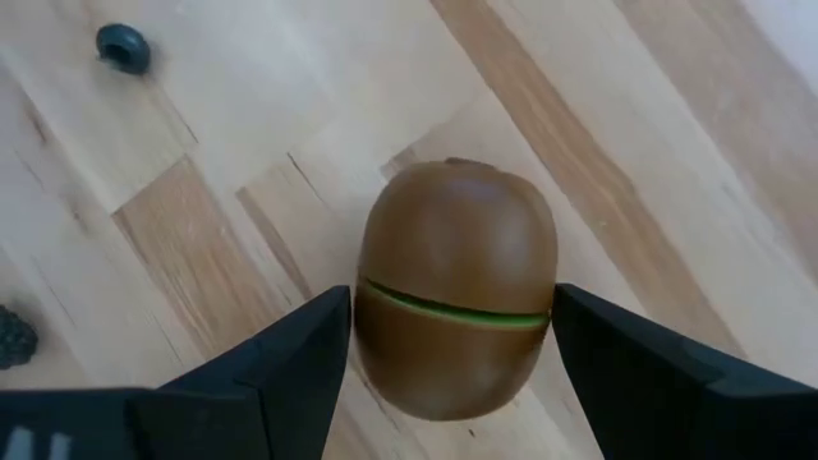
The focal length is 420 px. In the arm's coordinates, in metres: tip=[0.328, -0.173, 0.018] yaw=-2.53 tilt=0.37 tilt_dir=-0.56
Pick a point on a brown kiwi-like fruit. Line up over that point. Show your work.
Brown kiwi-like fruit: at (458, 266)
Where the gripper would land: (456, 302)
Offset right in the picture: about 0.001 m
Offset up in the picture: about 0.012 m
Picture right, in the arm's axes = (cos(yaw), sin(yaw)) = (cos(-2.53), sin(-2.53)) = (-0.819, -0.574)
Picture up, in the arm's axes = (-sin(yaw), cos(yaw)) = (0.574, -0.819)
Move = offset right * picture right + offset up * picture up = 0.001 * (-0.819, -0.574) + 0.012 * (0.574, -0.819) = (0.006, -0.010) m
New position = tip + move = (0.328, -0.173) + (0.006, -0.010) = (0.334, -0.183) m
Distance to move = sqrt(0.006^2 + (-0.010)^2) = 0.012 m
Lined up to begin with (within 0.02 m)? 0.012 < 0.02, so yes
